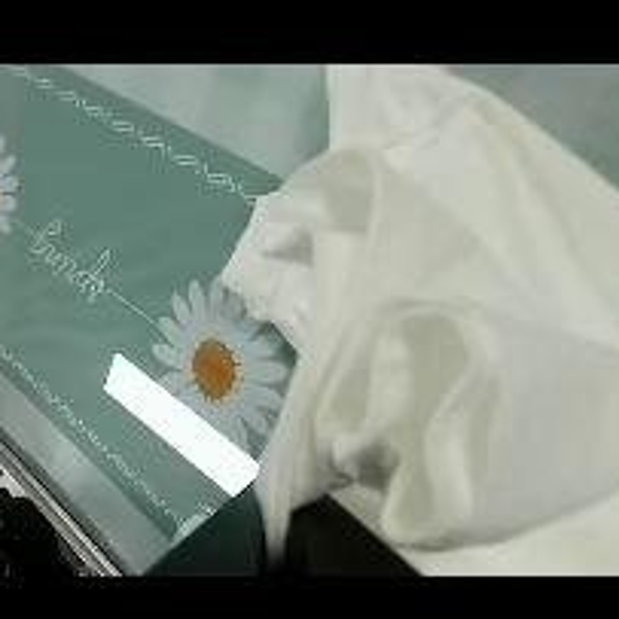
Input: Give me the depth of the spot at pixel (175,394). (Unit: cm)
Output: Around 50.1cm.
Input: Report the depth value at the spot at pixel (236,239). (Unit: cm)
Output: Around 46.1cm.
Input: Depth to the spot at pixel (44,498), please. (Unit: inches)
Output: Around 23.2in.
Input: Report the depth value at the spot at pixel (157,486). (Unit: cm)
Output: Around 51.7cm.
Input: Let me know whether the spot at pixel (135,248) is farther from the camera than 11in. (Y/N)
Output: Y.
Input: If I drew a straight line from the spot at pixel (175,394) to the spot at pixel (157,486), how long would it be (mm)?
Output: Around 76mm.
